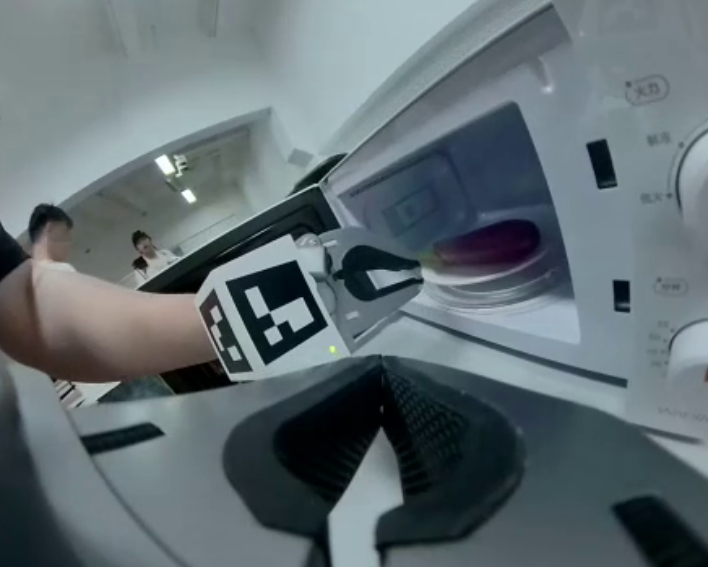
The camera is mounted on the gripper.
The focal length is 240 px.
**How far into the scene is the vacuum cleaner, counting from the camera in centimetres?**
I can't tell, because I don't see any vacuum cleaner.

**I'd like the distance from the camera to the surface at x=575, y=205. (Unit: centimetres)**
9.4 centimetres

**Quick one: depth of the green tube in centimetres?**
The camera can't see the green tube from here.

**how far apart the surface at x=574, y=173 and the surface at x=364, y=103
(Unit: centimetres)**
171.3 centimetres

